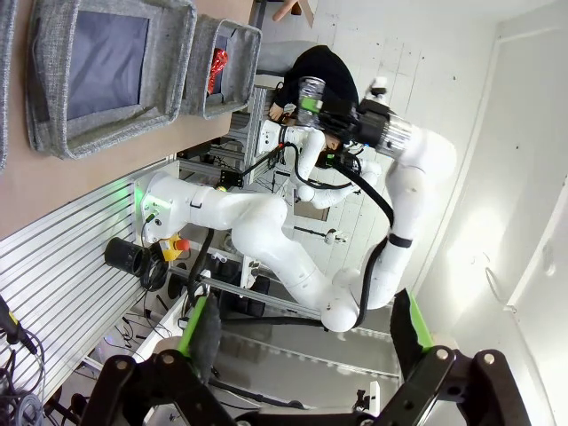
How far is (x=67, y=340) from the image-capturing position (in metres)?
0.624

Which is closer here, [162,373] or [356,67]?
[162,373]

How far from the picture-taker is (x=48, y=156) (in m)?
0.348

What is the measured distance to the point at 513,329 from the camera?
1.725 m

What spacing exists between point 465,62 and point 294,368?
3714 millimetres

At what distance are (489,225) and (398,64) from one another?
1928 mm

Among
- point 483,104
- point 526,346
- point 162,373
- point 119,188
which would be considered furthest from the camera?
point 483,104

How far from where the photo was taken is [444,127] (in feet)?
10.366

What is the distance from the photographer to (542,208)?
67.33 inches

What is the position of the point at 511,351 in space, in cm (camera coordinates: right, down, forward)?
(151.9, 89.8, 166.5)

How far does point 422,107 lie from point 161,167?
3.098 meters

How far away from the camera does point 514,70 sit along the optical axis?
2301 mm

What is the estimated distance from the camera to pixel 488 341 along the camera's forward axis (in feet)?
6.569

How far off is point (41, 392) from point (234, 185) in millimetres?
1718

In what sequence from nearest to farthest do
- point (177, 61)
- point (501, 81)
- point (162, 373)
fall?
point (162, 373) < point (177, 61) < point (501, 81)

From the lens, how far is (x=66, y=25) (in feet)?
0.749

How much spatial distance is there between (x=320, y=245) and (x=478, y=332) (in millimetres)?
2161

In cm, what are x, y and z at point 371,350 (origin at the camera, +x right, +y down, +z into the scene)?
(93.7, 146.5, 329.3)

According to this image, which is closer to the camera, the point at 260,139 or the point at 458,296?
the point at 260,139

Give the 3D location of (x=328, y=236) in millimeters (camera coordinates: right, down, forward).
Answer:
(446, 195, 3414)

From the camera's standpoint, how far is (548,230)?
61.95 inches

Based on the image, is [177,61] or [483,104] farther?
[483,104]

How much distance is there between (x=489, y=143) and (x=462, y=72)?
87.0cm
